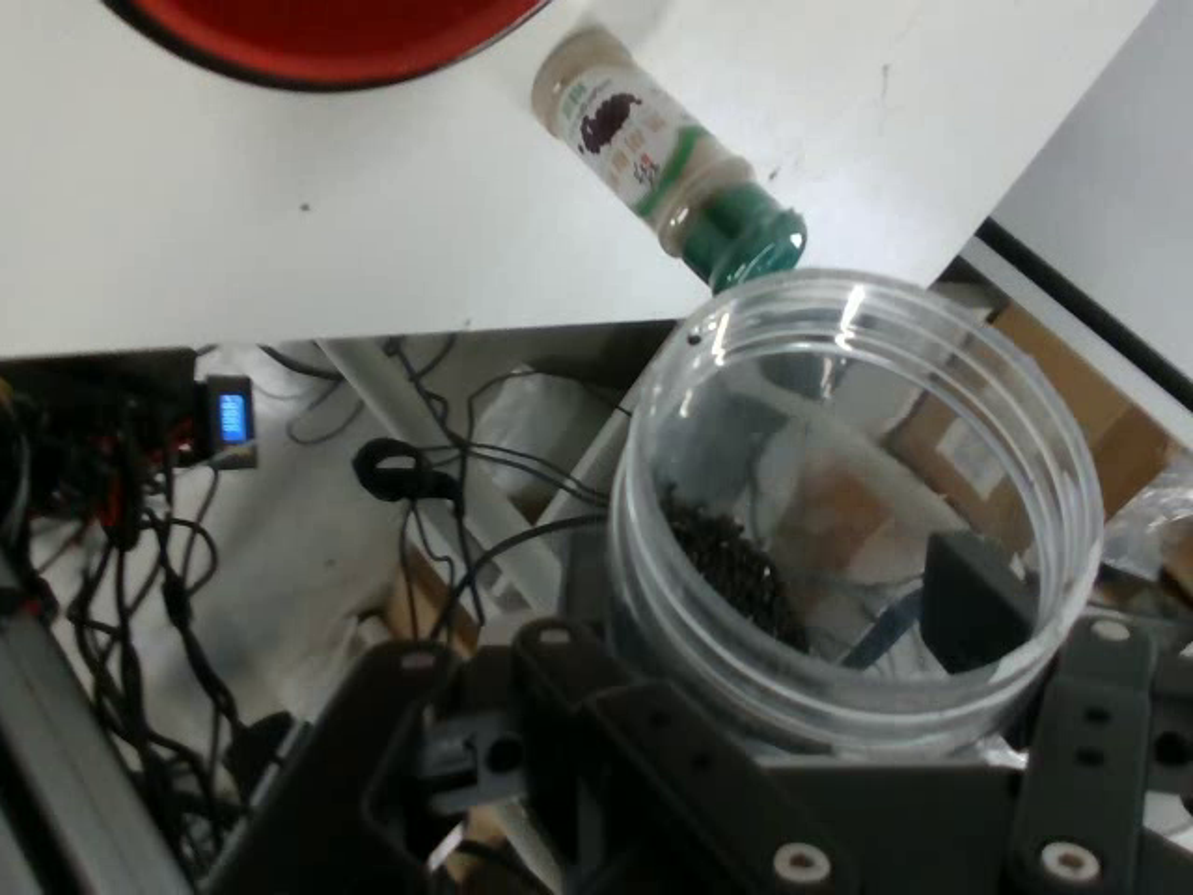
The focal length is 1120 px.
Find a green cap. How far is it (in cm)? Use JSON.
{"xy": [742, 237], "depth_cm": 33.9}
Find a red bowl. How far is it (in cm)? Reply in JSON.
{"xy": [304, 45], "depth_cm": 23.9}
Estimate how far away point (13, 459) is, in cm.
61.1
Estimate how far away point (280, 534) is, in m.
1.476
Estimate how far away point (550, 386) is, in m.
1.559
